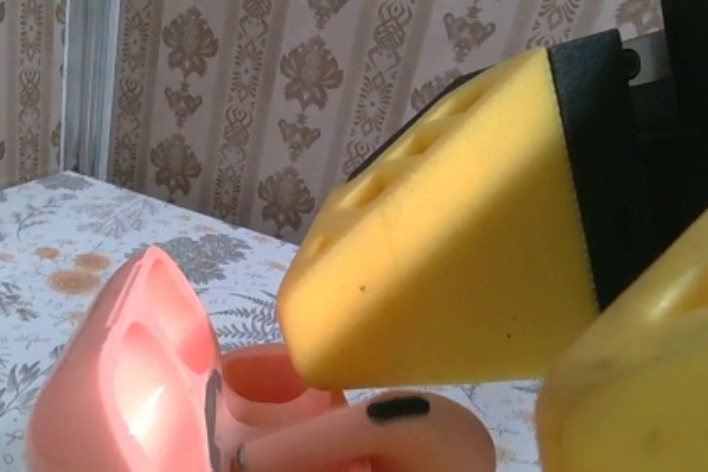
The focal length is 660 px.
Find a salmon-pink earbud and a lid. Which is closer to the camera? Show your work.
Salmon-pink earbud: pixel (429, 447), depth: about 7.8 cm
Lid: pixel (120, 439), depth: about 5.7 cm
Comparison: 5.7 < 7.8
Closer: lid
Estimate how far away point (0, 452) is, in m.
0.339
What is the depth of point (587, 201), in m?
0.106
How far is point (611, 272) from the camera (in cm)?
10.9
